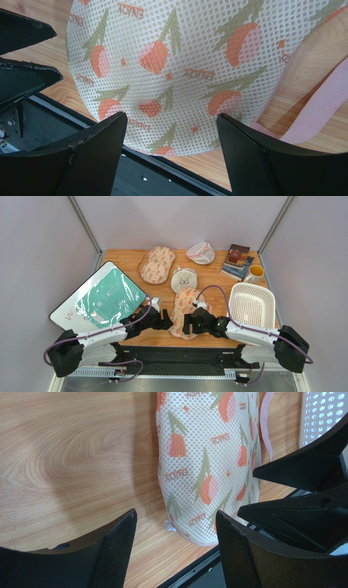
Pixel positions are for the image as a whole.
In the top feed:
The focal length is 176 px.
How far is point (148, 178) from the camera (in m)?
0.234
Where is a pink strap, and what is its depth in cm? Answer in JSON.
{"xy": [323, 110], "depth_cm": 13.9}
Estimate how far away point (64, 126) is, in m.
0.271
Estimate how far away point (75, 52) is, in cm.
15.5
